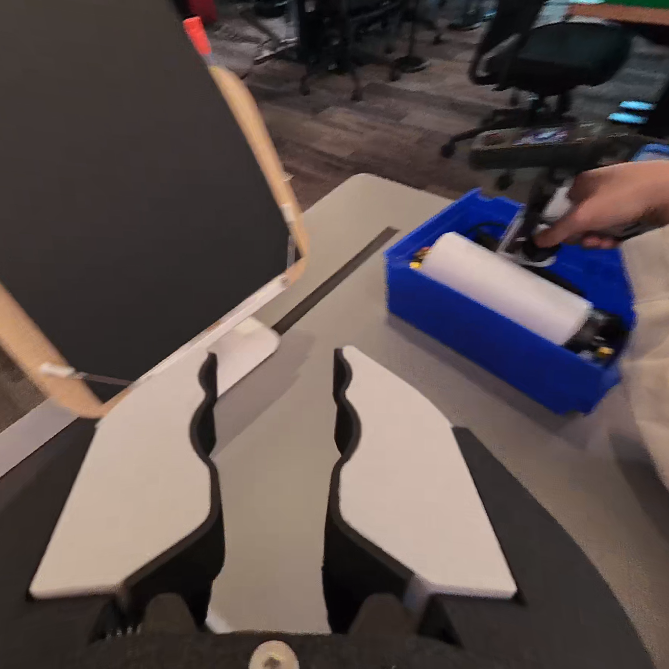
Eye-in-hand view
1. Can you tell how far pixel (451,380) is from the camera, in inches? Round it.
22 inches
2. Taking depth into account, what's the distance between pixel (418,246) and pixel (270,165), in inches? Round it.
10 inches
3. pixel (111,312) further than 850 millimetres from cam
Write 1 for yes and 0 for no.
0
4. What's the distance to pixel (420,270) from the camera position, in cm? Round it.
57 centimetres
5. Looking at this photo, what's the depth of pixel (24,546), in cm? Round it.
6 centimetres
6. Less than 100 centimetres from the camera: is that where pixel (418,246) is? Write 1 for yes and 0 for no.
1
